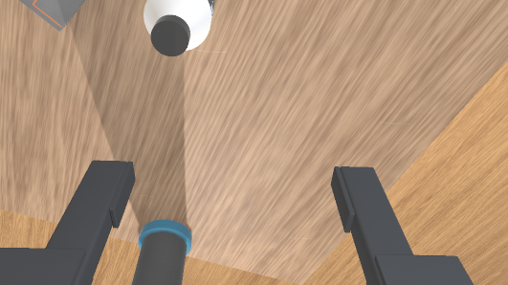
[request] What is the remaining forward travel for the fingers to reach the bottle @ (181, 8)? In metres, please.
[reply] 0.201 m
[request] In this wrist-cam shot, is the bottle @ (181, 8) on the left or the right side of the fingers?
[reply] Left
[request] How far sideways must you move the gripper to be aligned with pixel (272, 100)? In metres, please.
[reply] Right by 0.042 m
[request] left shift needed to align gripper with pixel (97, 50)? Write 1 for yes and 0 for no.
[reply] 1
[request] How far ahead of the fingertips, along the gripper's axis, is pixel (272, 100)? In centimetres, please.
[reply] 32.6 cm
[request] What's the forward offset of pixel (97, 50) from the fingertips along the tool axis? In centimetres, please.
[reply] 32.3 cm
